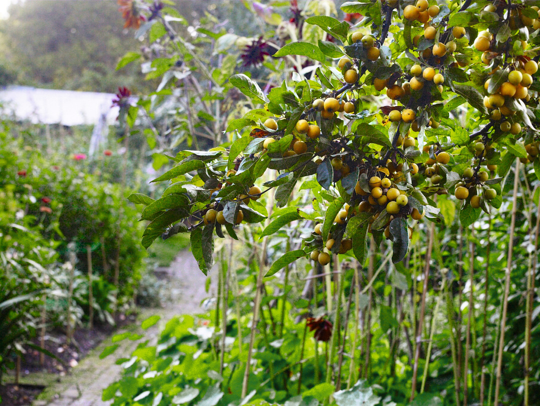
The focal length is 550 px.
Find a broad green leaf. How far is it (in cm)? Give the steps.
Position in the image: (181, 170)
Edges: (151, 181), (202, 161)
Span in pixels = sqrt((202 - 151)**2 + (181 - 161)**2) = 55 px
True span ~ 7.6 cm
Distance from the camera = focal length * true span / span in pixels = 550 * 7.6 / 55 = 76.0 cm
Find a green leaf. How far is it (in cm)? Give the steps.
Position in the image: (302, 51)
Edges: (277, 51), (324, 54)
Span in pixels = sqrt((324 - 277)**2 + (54 - 51)**2) = 47 px
True span ~ 6.7 cm
Distance from the camera = focal length * true span / span in pixels = 550 * 6.7 / 47 = 78.4 cm
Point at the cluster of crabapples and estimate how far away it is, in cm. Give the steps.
Position in the image: (368, 204)
Edges: (310, 256), (417, 170)
Span in pixels = sqrt((417 - 310)**2 + (256 - 170)**2) = 137 px
True span ~ 19.1 cm
Distance from the camera = focal length * true span / span in pixels = 550 * 19.1 / 137 = 76.7 cm
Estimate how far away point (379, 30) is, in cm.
77.6
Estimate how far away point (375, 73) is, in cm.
74.5
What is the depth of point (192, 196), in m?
0.755
